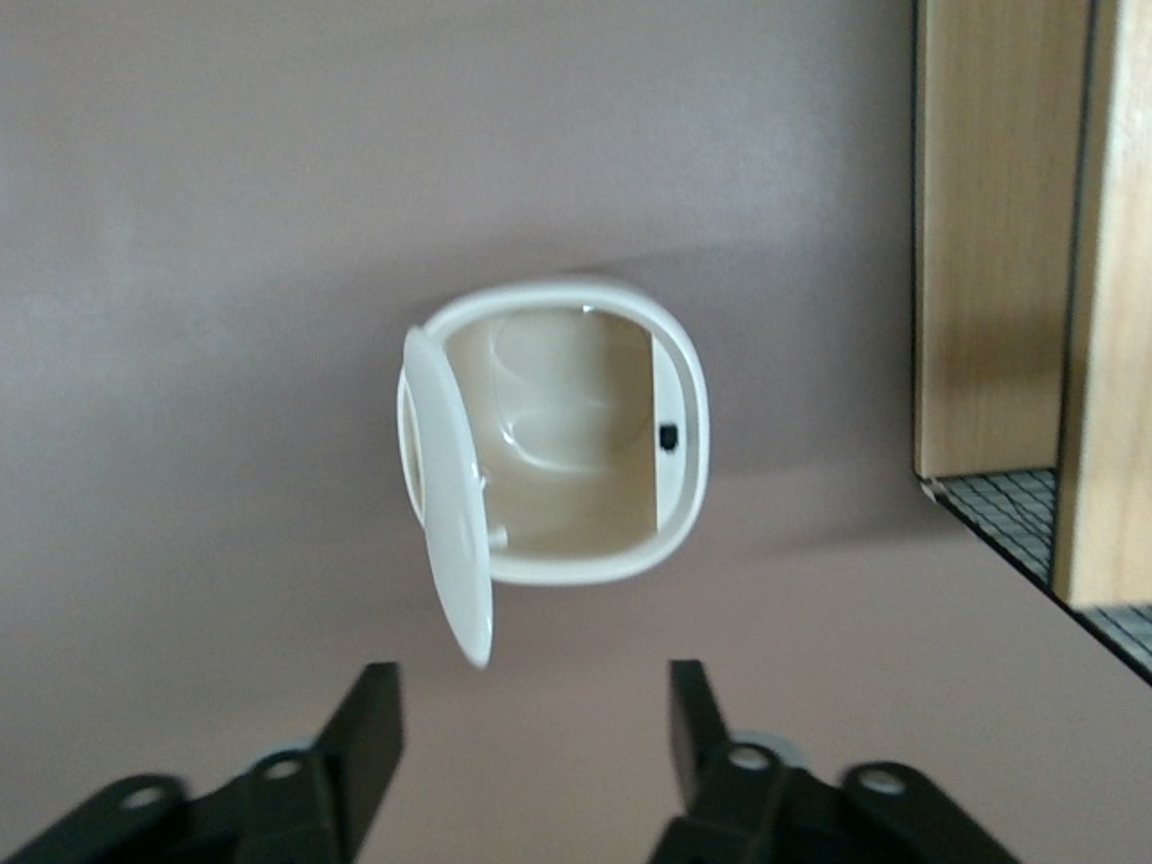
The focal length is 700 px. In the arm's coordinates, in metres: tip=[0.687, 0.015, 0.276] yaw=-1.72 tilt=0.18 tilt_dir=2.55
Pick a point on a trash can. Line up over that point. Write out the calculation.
Trash can: pixel (567, 441)
Where the gripper would land: (604, 390)
Gap right in the picture ≈ -0.023 m
Gap up in the picture ≈ -0.033 m
Picture right, in the arm's axes = (cos(yaw), sin(yaw)) = (cos(-1.72), sin(-1.72)) = (-0.149, -0.989)
Picture up, in the arm's axes = (-sin(yaw), cos(yaw)) = (0.989, -0.149)
Move = gap right × picture right + gap up × picture up = -0.023 × (-0.149, -0.989) + (-0.033) × (0.989, -0.149) = (-0.029, 0.028) m
New position = tip + move = (0.687, 0.015) + (-0.029, 0.028) = (0.658, 0.043) m
Distance to move = √((-0.029)² + 0.028²) = 0.040 m
Lined up already (within 0.02 m)? 0.040 ≥ 0.02, so no
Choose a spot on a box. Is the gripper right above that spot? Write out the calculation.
Box: pixel (999, 233)
Where the gripper would land: (604, 390)
Gap right in the picture ≈ 0.215 m
Gap up in the picture ≈ 0.090 m
Picture right, in the arm's axes = (cos(yaw), sin(yaw)) = (cos(-1.72), sin(-1.72)) = (-0.149, -0.989)
Picture up, in the arm's axes = (-sin(yaw), cos(yaw)) = (0.989, -0.149)
Move = gap right × picture right + gap up × picture up = 0.215 × (-0.149, -0.989) + 0.090 × (0.989, -0.149) = (0.057, -0.226) m
New position = tip + move = (0.687, 0.015) + (0.057, -0.226) = (0.744, -0.211) m
Distance to move = √(0.057² + (-0.226)²) = 0.233 m
Lined up (within 0.02 m)? 0.233 ≥ 0.02, so no
